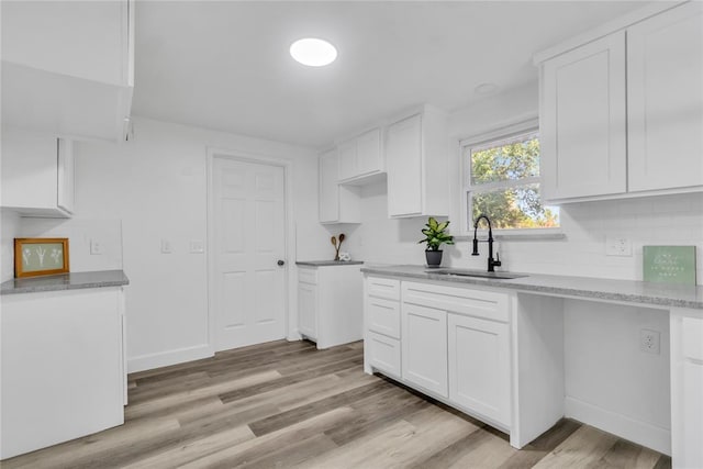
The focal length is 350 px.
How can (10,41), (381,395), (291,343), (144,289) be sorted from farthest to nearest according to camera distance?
(291,343), (144,289), (381,395), (10,41)

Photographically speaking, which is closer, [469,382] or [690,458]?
[690,458]

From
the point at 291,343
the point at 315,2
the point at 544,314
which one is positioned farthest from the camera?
the point at 291,343

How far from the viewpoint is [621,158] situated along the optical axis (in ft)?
6.01

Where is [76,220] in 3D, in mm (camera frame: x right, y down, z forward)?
(-2257, -117, 2840)

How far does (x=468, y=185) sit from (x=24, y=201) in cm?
316

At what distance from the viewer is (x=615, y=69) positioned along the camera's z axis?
1835 mm

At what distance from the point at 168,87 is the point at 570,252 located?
10.0 ft

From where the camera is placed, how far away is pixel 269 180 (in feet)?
13.2

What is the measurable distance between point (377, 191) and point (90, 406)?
119 inches

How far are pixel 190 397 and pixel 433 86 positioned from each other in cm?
294

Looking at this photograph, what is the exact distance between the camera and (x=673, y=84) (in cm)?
165

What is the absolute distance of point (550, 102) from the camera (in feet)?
6.91

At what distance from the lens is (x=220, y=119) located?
3238 millimetres

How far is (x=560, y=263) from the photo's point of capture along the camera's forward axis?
232 cm

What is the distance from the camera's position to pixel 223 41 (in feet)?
6.55

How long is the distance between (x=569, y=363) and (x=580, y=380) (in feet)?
0.37

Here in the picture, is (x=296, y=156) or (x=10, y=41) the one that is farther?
(x=296, y=156)

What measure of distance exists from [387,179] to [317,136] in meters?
0.95

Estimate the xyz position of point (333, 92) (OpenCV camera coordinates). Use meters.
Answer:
(-0.14, -1.10, 2.70)

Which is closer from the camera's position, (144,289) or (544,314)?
(544,314)

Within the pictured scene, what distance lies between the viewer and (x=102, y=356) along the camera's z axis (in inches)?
82.1

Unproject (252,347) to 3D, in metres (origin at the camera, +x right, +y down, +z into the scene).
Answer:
(-1.08, 1.22, 3.74)
